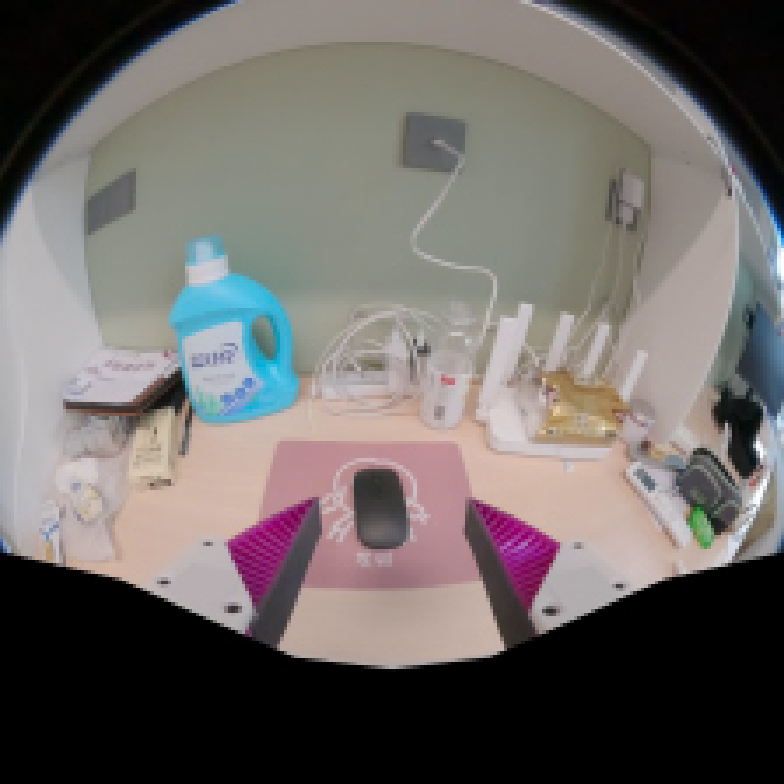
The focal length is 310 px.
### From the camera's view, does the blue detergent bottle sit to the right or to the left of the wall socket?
Left.

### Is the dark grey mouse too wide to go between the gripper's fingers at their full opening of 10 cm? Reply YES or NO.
NO.

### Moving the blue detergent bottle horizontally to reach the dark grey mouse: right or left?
Right.

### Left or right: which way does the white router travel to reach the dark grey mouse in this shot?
Left.

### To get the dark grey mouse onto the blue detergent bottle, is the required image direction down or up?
Up.

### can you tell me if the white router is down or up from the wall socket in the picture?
Down.

